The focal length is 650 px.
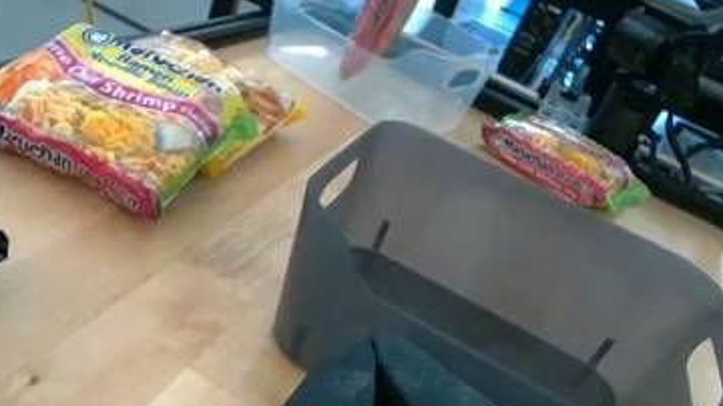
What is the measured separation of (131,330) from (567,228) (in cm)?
23.5

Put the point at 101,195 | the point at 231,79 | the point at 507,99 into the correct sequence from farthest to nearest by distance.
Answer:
the point at 507,99
the point at 231,79
the point at 101,195

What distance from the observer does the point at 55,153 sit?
1.080ft

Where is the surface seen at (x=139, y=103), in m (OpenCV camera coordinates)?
(-0.123, -0.055, 0.358)

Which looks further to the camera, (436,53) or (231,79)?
(436,53)

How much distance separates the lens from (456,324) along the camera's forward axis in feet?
1.223

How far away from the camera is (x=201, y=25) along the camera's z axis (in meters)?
0.609

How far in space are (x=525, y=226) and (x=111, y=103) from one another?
0.238m

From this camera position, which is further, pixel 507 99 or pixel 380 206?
pixel 507 99

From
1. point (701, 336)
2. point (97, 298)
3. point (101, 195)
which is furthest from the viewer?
point (101, 195)

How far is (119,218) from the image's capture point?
0.339 m

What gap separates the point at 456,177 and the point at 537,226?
5.2 cm

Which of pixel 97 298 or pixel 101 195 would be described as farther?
pixel 101 195

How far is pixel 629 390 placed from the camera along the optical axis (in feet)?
1.188

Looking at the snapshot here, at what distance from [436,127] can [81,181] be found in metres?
0.345

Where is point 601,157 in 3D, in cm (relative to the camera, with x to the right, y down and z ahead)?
(22.3, -4.1, 63.2)

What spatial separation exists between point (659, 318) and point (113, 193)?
0.296m

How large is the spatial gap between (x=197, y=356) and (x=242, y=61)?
376 mm

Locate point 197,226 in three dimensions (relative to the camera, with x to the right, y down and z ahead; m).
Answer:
(-0.093, 0.013, 0.362)

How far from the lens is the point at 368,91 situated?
22.79 inches

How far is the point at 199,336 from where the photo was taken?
0.289 metres

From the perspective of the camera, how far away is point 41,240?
0.995 ft

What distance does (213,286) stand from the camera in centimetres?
32.3
